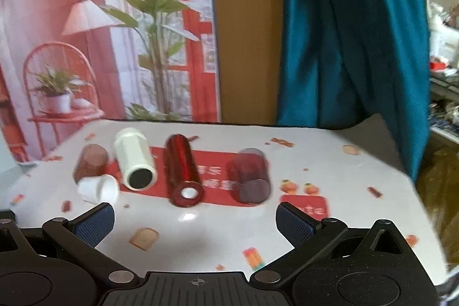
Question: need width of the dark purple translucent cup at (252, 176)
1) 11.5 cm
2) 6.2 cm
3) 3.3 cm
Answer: 2

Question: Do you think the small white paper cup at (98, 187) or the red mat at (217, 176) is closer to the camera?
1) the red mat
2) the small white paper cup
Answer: 2

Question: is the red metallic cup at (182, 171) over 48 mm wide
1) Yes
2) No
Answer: 1

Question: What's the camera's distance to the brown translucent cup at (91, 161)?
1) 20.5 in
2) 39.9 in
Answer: 1

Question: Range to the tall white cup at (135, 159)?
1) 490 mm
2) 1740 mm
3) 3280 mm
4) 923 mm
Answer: 1

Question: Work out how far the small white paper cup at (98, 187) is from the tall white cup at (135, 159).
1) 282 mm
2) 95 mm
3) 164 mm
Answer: 2

